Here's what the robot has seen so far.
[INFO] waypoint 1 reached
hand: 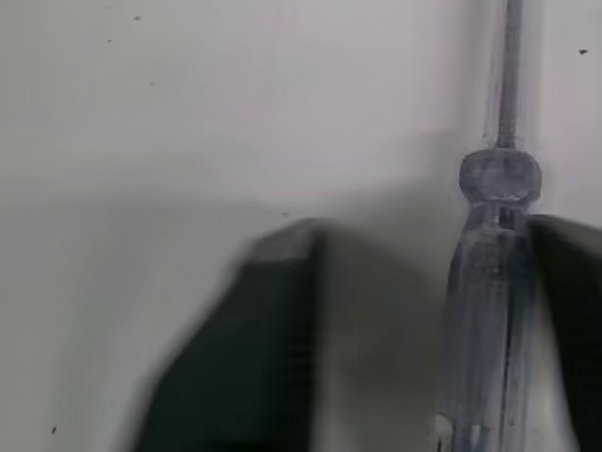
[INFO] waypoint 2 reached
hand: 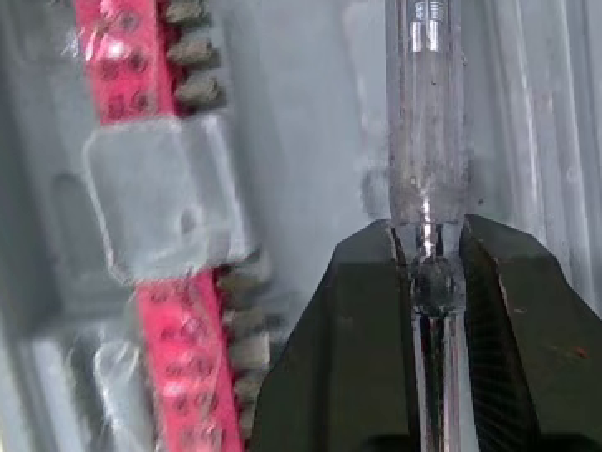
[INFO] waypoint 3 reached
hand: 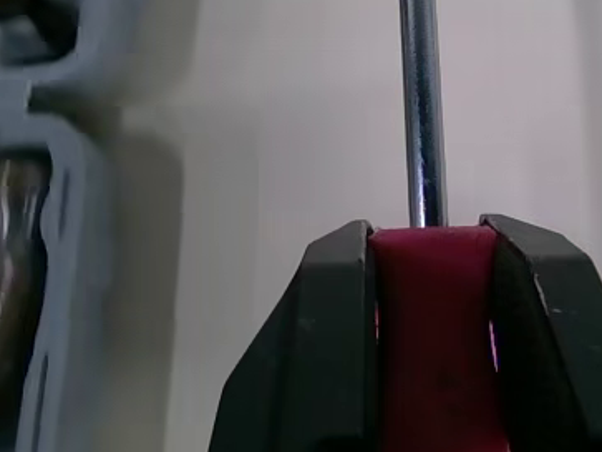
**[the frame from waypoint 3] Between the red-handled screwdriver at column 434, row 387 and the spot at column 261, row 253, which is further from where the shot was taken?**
spot at column 261, row 253

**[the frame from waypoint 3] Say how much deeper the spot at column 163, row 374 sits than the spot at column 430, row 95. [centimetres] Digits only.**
5.9

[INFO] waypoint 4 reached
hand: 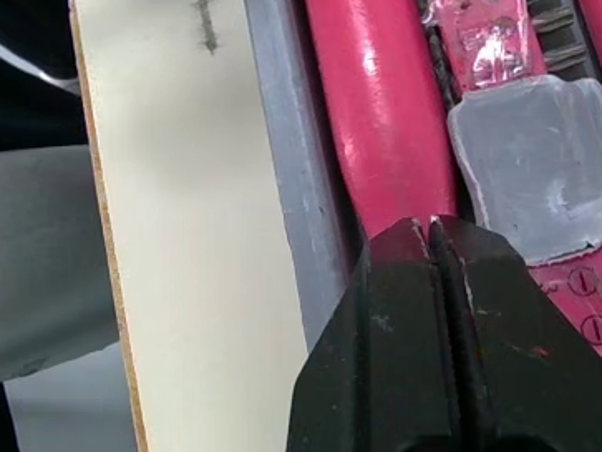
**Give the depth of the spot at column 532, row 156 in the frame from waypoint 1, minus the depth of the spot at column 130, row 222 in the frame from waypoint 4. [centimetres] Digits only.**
-3.7

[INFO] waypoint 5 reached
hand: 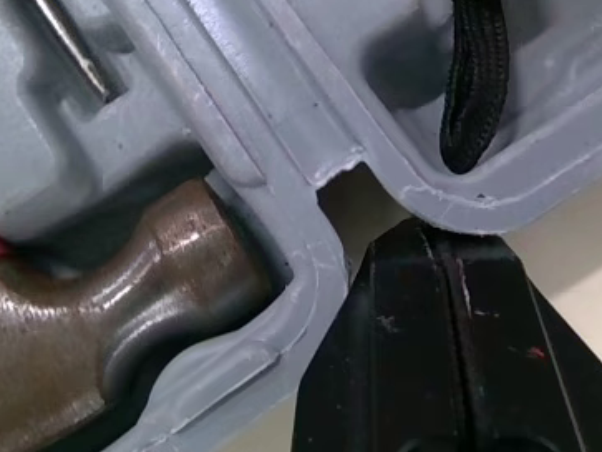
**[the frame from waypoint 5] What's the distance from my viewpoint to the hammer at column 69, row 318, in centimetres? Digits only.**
8.6

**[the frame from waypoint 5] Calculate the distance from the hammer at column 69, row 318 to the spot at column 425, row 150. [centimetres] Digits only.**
5.1

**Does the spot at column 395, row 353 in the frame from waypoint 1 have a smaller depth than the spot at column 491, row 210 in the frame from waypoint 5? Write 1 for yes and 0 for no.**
0

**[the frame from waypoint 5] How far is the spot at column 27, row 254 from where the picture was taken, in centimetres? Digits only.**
9.8

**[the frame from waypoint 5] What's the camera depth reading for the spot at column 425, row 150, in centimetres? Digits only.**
8.4

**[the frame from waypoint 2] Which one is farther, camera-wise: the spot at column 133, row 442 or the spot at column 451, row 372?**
spot at column 133, row 442

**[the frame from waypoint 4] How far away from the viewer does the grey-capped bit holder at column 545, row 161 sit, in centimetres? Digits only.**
10.0

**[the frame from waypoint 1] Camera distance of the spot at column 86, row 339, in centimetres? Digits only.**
10.2

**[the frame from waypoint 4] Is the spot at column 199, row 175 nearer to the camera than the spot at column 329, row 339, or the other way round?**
spot at column 329, row 339

